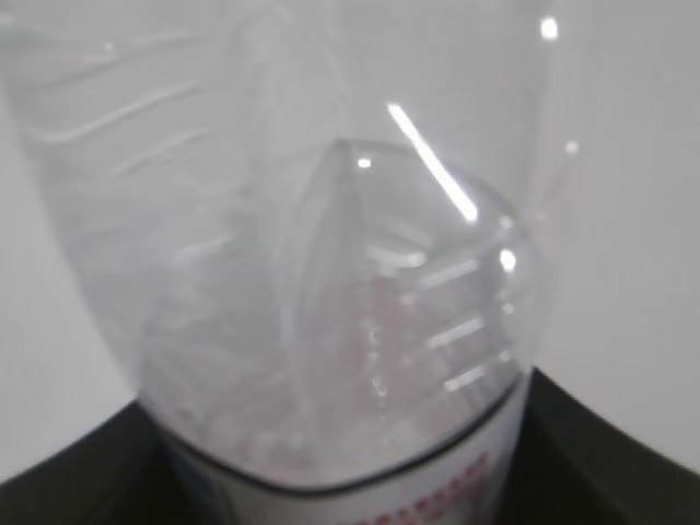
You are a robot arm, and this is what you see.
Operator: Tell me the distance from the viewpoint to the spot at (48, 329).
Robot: 13.7 inches.
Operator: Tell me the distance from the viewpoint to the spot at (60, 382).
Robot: 14.0 inches.
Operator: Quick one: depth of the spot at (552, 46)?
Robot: 14.5 inches.
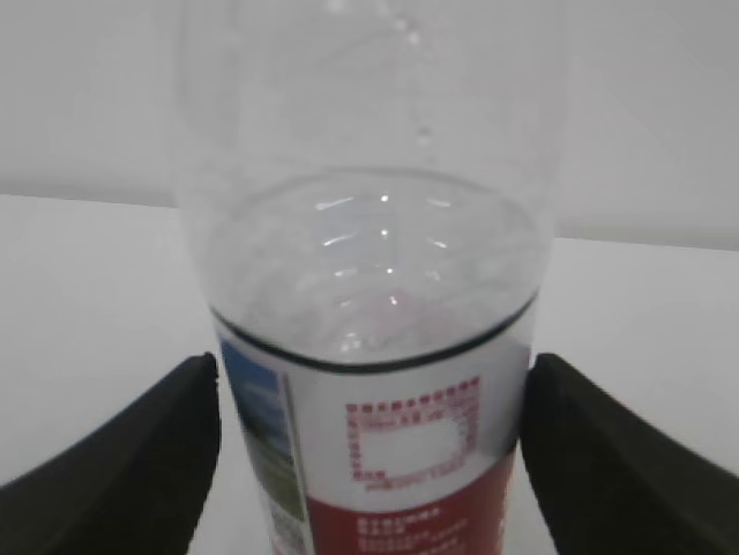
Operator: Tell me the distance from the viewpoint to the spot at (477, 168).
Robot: 12.9 inches.
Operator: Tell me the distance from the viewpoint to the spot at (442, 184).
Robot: 13.1 inches.
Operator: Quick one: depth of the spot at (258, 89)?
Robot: 13.0 inches.
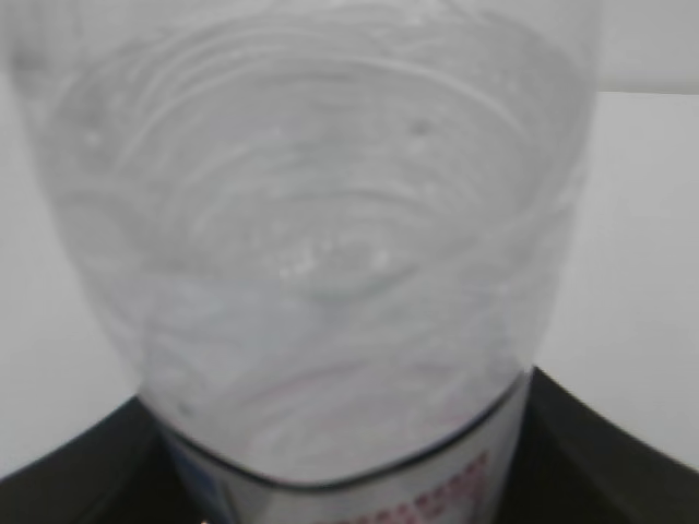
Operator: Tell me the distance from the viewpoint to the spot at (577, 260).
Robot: 10.4 inches.
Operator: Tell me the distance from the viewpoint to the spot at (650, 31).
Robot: 14.1 inches.
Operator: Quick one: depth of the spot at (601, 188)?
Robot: 11.9 inches.
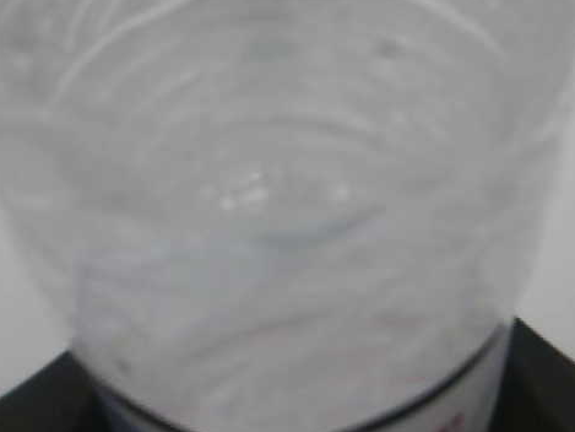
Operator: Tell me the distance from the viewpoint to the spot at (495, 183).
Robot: 10.2 inches.
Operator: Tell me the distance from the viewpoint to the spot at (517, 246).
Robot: 9.4 inches.
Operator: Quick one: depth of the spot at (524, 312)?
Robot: 8.9 inches.
